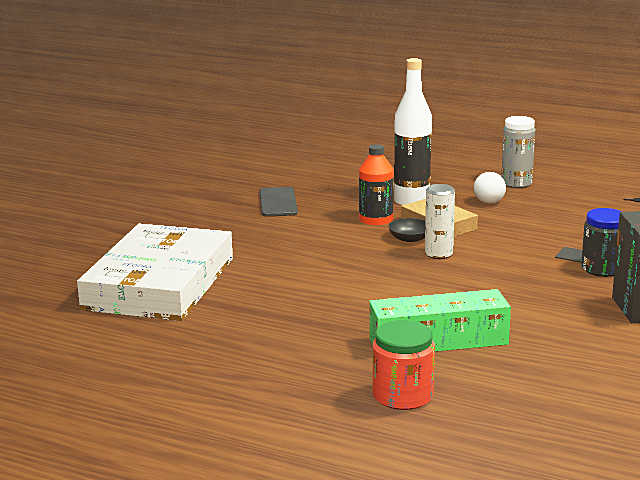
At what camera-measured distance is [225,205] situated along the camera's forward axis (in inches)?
97.98

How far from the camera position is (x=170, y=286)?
1.981m

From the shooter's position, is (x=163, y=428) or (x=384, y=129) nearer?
(x=163, y=428)

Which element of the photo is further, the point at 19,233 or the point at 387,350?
the point at 19,233

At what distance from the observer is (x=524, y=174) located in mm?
2542

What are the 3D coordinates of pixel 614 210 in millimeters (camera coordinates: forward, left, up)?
(2134, -532, 53)

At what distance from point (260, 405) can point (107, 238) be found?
2.393ft

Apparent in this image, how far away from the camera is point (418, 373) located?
168.5 cm

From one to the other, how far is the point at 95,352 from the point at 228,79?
1683 millimetres

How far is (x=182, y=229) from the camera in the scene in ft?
7.271

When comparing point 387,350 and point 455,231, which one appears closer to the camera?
point 387,350

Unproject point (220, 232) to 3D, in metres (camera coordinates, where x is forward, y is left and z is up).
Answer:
(2.200, 0.185, 0.014)

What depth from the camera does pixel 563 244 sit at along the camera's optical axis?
89.30 inches

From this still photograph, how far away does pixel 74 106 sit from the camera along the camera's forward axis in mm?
3200

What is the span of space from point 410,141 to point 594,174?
48.3 centimetres

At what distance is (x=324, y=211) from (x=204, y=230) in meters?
0.331

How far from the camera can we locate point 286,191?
8.327 feet
